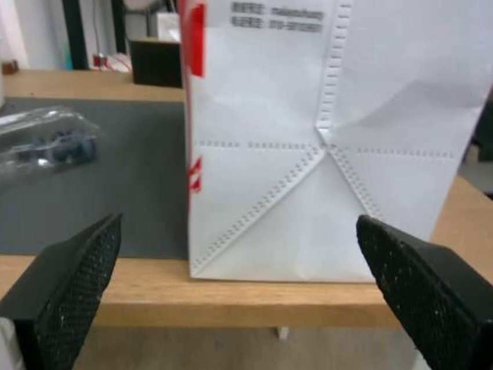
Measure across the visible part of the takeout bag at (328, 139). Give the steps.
Physical size ~ 20.2 cm
Opposite edges: (187, 139), (468, 139)
Size in the image = 468 - 187 = 281 px
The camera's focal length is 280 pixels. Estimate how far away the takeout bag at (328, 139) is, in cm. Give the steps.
Depth = focal length * physical size / size in the image = 280 * 20.2 / 281 = 20.1 cm
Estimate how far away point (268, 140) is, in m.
0.20
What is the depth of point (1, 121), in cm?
43.9
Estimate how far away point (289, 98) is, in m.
0.19
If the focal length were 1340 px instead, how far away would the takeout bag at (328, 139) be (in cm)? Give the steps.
Depth = focal length * physical size / size in the image = 1340 * 20.2 / 281 = 96.3 cm
